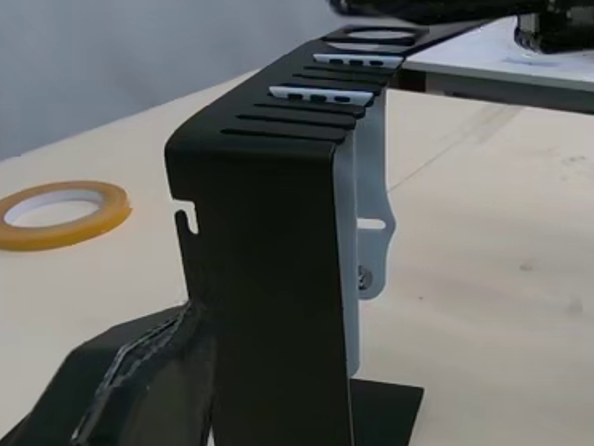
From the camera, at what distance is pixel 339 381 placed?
0.17 meters

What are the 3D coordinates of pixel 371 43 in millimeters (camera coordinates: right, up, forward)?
(24, 58, 205)

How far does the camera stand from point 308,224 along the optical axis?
0.506ft

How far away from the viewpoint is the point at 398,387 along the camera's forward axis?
29.4 cm

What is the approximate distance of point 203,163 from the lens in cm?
15.5

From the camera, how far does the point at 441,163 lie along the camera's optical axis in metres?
0.56

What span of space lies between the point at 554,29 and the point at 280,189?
0.13 m

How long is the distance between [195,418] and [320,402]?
9.7cm

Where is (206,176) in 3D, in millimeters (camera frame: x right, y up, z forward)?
(-22, 11, 156)

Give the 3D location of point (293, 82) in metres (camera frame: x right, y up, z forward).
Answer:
(-0.002, 0.040, 0.185)

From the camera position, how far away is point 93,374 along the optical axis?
6.9 cm

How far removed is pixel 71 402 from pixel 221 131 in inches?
4.11

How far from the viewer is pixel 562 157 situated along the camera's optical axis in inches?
21.65

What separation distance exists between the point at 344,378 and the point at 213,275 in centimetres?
4.5

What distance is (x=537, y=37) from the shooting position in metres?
0.22

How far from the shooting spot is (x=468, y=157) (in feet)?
1.88
